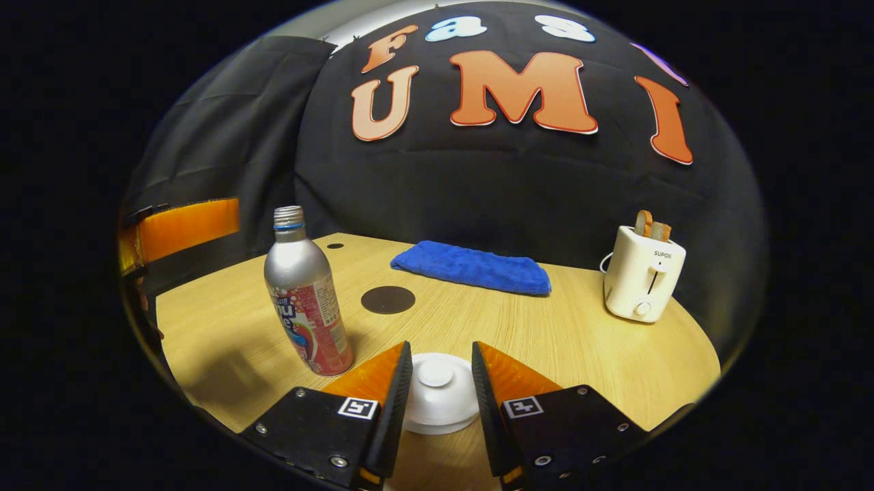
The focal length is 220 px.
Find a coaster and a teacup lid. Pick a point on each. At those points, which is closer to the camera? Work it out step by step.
Coaster: pixel (388, 299), depth ≈ 35.2 cm
Teacup lid: pixel (437, 399), depth ≈ 11.2 cm
Comparison: 11.2 < 35.2
Closer: teacup lid
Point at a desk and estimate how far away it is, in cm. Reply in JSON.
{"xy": [546, 341], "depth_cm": 24.8}
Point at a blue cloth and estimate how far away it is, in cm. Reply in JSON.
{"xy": [471, 268], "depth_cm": 46.0}
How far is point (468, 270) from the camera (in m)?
0.451
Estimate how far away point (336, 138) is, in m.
0.645
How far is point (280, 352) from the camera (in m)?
0.194
